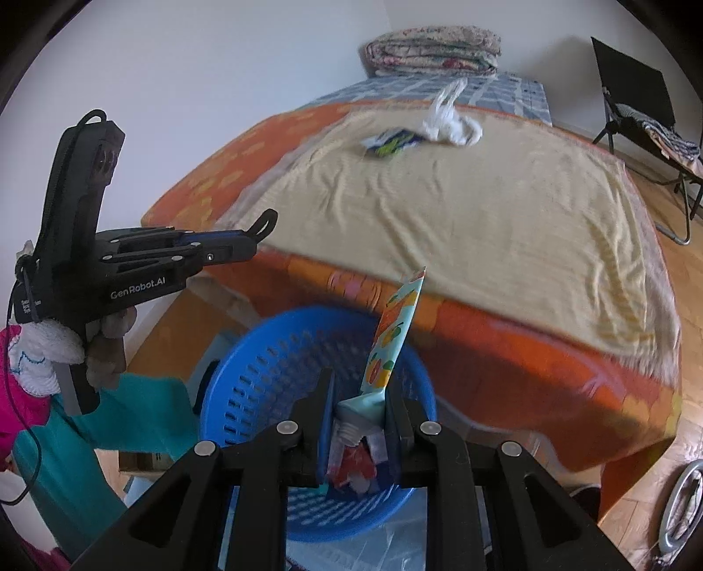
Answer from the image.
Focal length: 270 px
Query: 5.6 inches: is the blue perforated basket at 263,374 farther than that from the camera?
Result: yes
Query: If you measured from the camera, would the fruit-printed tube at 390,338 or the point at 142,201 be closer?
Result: the fruit-printed tube at 390,338
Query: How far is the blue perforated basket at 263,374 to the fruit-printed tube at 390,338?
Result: ~10.9 inches
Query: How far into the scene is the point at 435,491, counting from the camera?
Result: ~2.1 inches
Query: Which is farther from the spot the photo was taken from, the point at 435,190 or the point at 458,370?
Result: the point at 435,190
